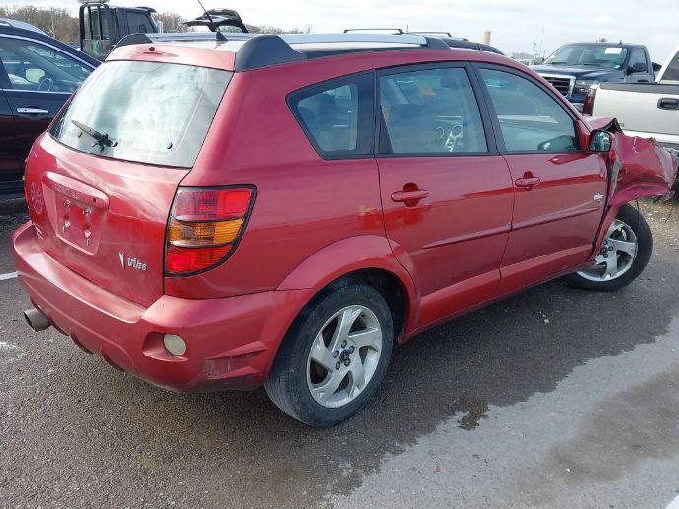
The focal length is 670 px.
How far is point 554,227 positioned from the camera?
4.06 metres

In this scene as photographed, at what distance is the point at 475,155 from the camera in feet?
11.5

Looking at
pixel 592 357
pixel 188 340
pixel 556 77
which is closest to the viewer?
pixel 188 340

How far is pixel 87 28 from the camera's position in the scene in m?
17.4

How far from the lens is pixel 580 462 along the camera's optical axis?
9.70ft

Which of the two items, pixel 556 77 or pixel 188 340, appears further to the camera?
pixel 556 77

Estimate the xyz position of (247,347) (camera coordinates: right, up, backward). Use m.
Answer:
(-0.36, -0.37, -2.67)

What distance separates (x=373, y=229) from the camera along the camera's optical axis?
2.98 m

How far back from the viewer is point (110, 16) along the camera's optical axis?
54.3 ft

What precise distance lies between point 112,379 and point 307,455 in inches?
47.8

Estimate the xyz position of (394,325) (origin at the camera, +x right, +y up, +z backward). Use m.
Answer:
(0.28, -0.37, -3.48)

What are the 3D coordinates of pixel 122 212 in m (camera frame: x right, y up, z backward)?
(-0.86, 0.17, -2.68)

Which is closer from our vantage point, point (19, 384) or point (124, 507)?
point (124, 507)

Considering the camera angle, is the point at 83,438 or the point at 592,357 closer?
the point at 83,438

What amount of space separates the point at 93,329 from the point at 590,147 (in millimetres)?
3142

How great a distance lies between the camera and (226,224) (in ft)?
8.33

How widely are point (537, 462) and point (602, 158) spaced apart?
2.26 meters

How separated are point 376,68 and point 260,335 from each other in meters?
1.35

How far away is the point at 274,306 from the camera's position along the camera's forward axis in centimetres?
269

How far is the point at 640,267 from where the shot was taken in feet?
16.5

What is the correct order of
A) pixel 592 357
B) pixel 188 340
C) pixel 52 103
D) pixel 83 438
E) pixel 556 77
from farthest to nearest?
1. pixel 556 77
2. pixel 52 103
3. pixel 592 357
4. pixel 83 438
5. pixel 188 340

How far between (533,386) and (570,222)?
45.0 inches

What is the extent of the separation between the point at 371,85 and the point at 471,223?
0.89 meters
